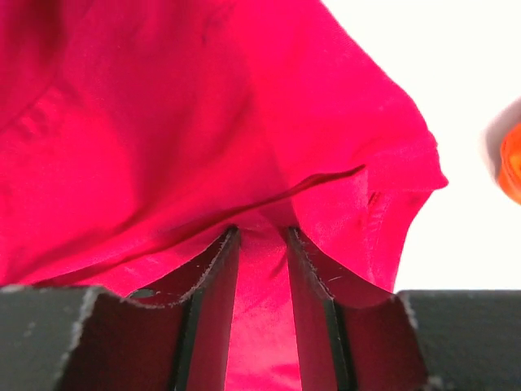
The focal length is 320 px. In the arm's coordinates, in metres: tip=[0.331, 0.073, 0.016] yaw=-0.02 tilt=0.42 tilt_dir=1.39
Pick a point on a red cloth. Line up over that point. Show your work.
Red cloth: pixel (164, 122)
Going straight down, the gripper lands at: (261, 231)
Offset right in the picture ≈ -0.038 m
Offset up in the picture ≈ 0.052 m
Picture right, in the arm's axes = (cos(yaw), sin(yaw)) = (cos(-0.02), sin(-0.02)) = (1.000, -0.020)
Picture up, in the arm's axes = (-sin(yaw), cos(yaw)) = (0.020, 1.000)
Move = offset right × picture right + offset up × picture up = -0.038 × (1.000, -0.020) + 0.052 × (0.020, 1.000) = (-0.037, 0.053) m
Target = tip + move = (0.331, 0.073) + (-0.037, 0.053) = (0.294, 0.126) m
Distance to move = √((-0.037)² + 0.053²) = 0.065 m
Lined up already (within 0.02 m)? 0.065 ≥ 0.02, so no
